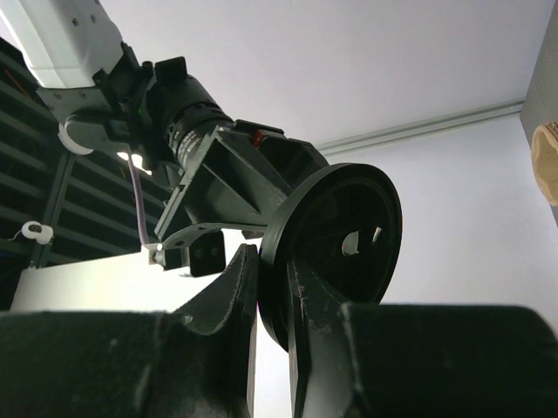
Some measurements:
### Has the point at x=240, y=73 got more than 0.4m of space between it and the camera? Write 1 for yes and 0 for no.
1

### Depth estimate for the point at x=507, y=34, please.
0.62m

### Estimate the real-world distance between the point at x=240, y=73 and the point at x=36, y=145.
1.31m

### I'd like the distance from the camera to the point at x=405, y=266.
0.79m

